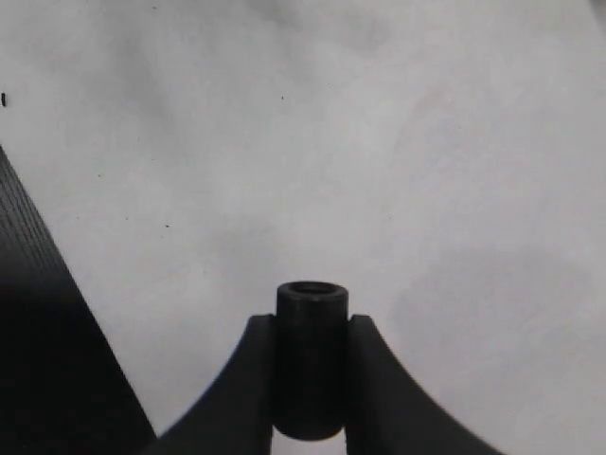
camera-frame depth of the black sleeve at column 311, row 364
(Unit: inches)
I'd say 4.2 inches.
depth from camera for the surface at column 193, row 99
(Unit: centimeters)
Depth: 29.3 centimeters.
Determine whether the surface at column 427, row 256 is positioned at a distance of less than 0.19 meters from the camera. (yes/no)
no
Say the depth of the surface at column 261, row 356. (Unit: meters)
Roughly 0.094 meters from the viewpoint.
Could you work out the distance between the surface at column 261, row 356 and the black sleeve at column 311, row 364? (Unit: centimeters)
That's roughly 1.7 centimeters.
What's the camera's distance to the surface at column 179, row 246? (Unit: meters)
I'd say 0.288 meters.
